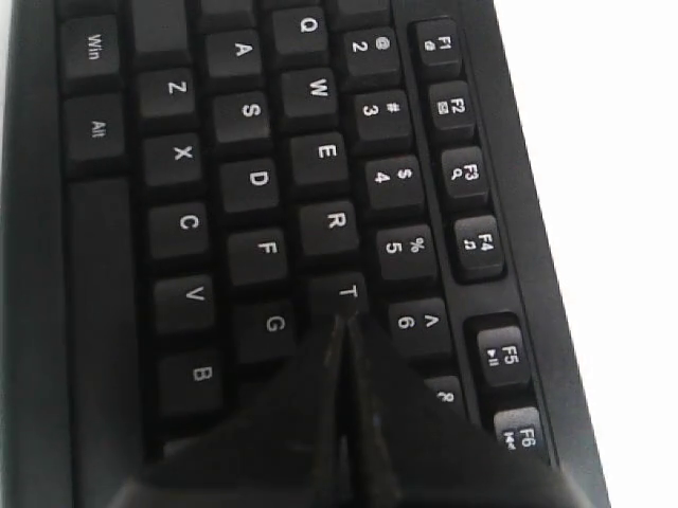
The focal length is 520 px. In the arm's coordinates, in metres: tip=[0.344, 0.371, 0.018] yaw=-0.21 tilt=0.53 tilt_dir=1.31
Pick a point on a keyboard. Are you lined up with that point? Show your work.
Keyboard: at (236, 174)
Where the gripper would land: (342, 376)
Error right in the image ≈ -0.028 m
Error up in the image ≈ 0.051 m
Image right, in the arm's axes = (cos(yaw), sin(yaw)) = (cos(-0.21), sin(-0.21)) = (0.978, -0.208)
Image up, in the arm's axes = (-sin(yaw), cos(yaw)) = (0.208, 0.978)
Move = error right * image right + error up * image up = -0.028 * (0.978, -0.208) + 0.051 * (0.208, 0.978) = (-0.017, 0.056) m
Goal = tip + move = (0.344, 0.371) + (-0.017, 0.056) = (0.327, 0.427) m
Length of the move = sqrt((-0.017)^2 + 0.056^2) = 0.059 m
Lined up (within 0.02 m)? 0.059 >= 0.02, so no
